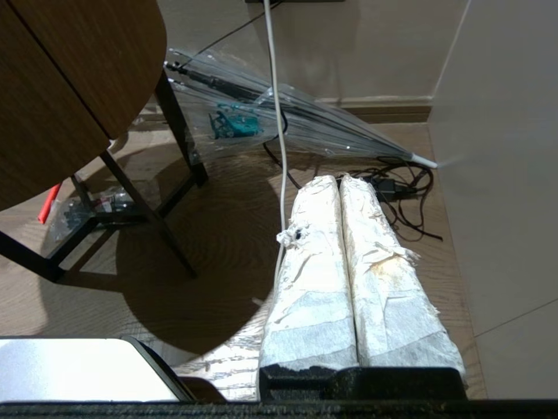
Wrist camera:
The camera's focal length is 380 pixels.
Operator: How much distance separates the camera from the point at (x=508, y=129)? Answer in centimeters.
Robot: Estimated at 49.8 centimeters.
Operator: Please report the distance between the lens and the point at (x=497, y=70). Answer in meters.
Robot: The point at (x=497, y=70) sits about 0.517 meters away.
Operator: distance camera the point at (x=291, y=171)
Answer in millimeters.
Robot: It's about 857 millimeters away.
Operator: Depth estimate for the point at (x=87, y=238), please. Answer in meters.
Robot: Its depth is about 0.843 meters.
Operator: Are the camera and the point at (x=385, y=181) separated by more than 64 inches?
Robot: No
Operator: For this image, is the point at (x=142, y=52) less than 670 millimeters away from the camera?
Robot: Yes
